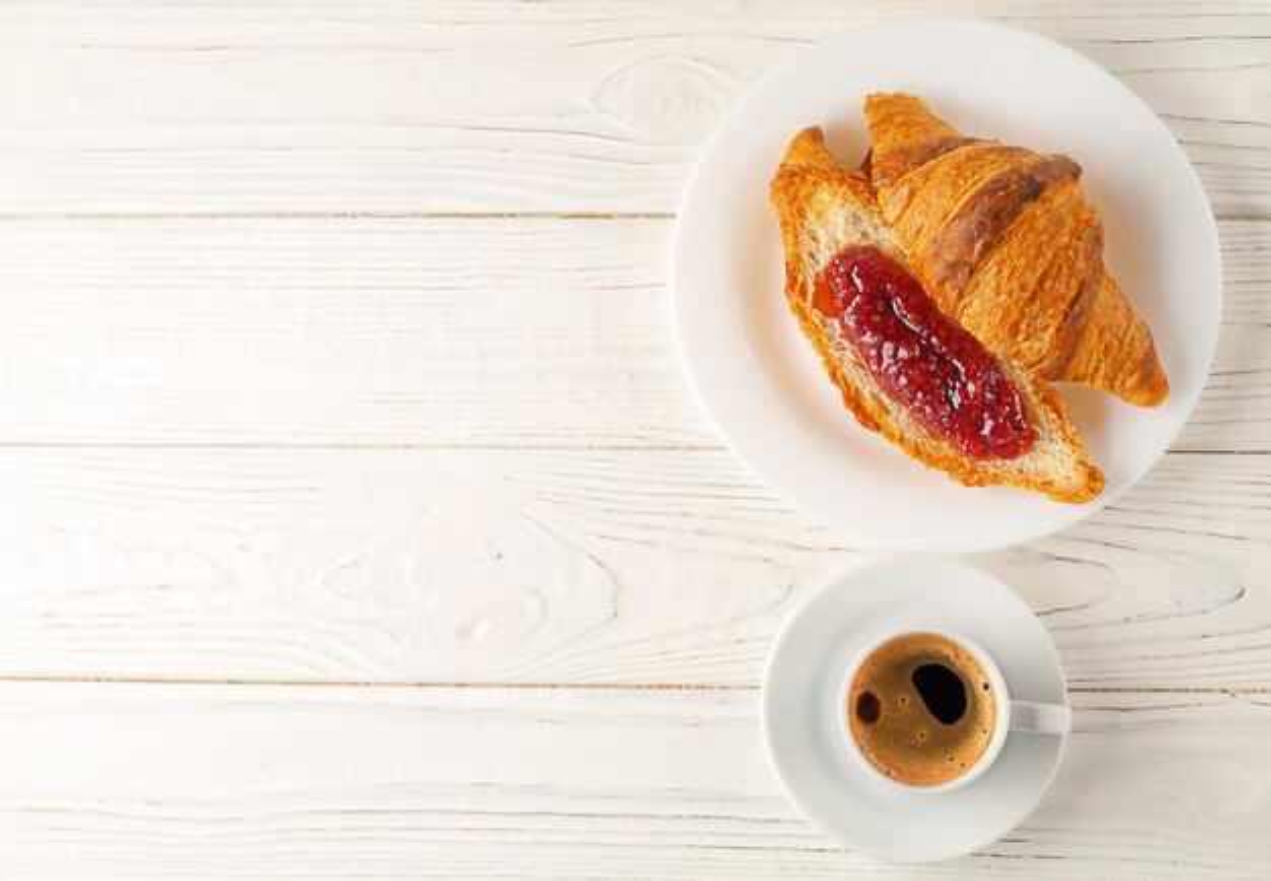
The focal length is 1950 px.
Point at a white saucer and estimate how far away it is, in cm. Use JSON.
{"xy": [819, 709], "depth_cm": 76.6}
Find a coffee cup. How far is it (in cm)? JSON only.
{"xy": [932, 711], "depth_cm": 76.0}
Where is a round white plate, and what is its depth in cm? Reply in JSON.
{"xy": [788, 372], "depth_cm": 76.8}
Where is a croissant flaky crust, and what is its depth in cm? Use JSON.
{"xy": [847, 222], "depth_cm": 75.1}
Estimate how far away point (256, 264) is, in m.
0.80
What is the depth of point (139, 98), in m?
0.81
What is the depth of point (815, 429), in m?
0.76
